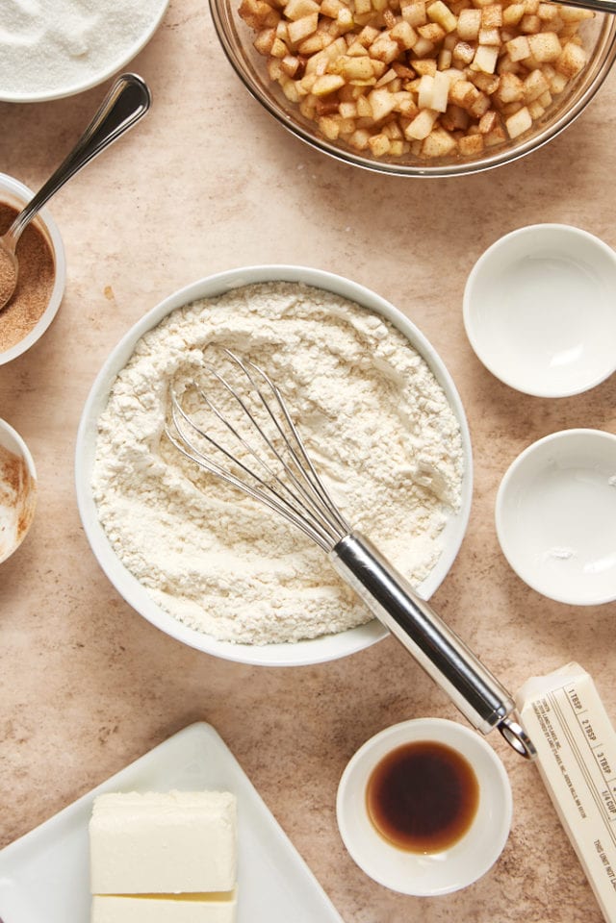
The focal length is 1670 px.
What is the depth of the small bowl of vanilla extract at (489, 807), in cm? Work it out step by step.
Endpoints: (425, 718), (425, 897)
True size ≈ 8.1 cm
Size in pixels = 897 - 718 = 179 px
Depth = focal length · true size / size in pixels = 1670 · 8.1 / 179 = 75.6 cm
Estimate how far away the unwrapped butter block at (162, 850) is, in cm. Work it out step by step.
Endpoints: (90, 843), (235, 843)
True size ≈ 6.3 cm
Size in pixels = 235 - 90 = 145 px
Depth = focal length · true size / size in pixels = 1670 · 6.3 / 145 = 72.6 cm
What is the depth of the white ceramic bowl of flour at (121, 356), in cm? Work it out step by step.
Endpoints: (272, 264), (272, 668)
True size ≈ 17.4 cm
Size in pixels = 668 - 264 = 404 px
Depth = focal length · true size / size in pixels = 1670 · 17.4 / 404 = 71.9 cm
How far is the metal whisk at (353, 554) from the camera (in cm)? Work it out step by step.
Endpoints: (173, 392), (536, 755)
True size ≈ 22.2 cm
Size in pixels = √((536 - 173)² + (755 - 392)²) = 513 px
Depth = focal length · true size / size in pixels = 1670 · 22.2 / 513 = 72.3 cm
